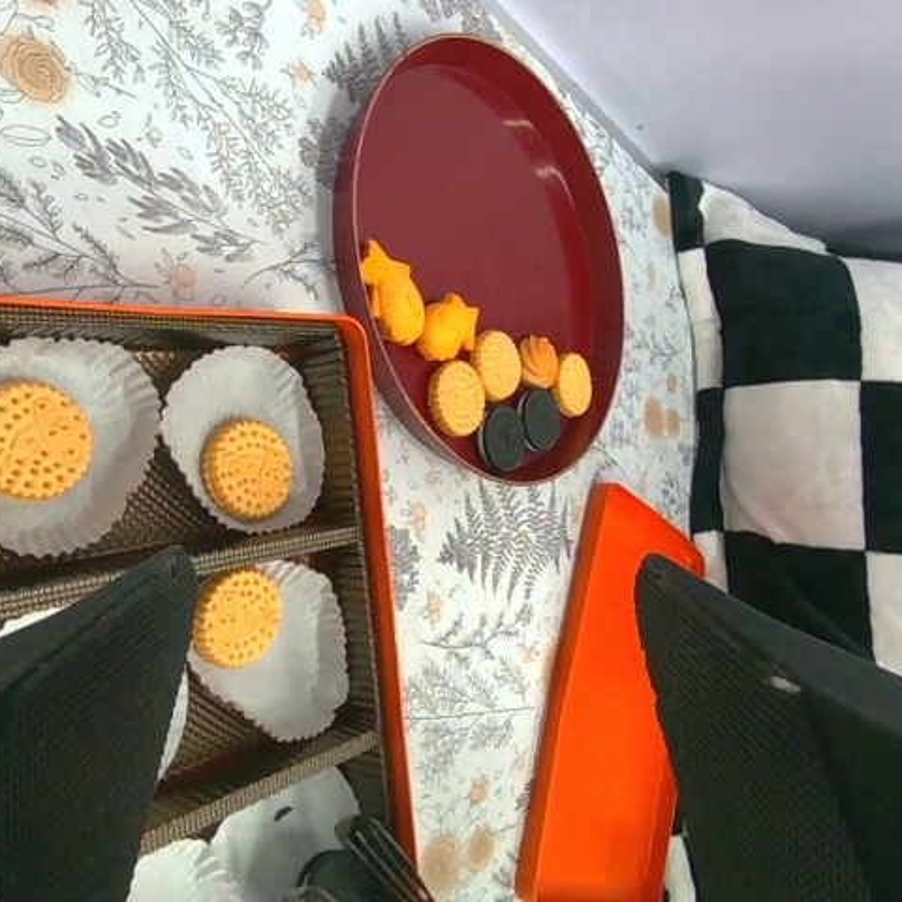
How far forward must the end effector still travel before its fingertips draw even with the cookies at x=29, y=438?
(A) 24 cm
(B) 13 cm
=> B
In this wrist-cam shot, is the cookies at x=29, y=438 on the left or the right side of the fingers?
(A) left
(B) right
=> A
